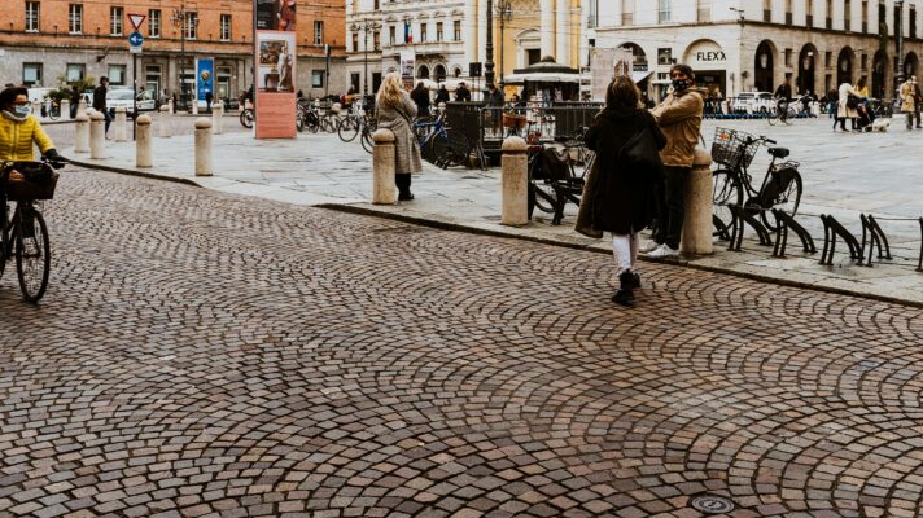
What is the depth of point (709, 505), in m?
3.777
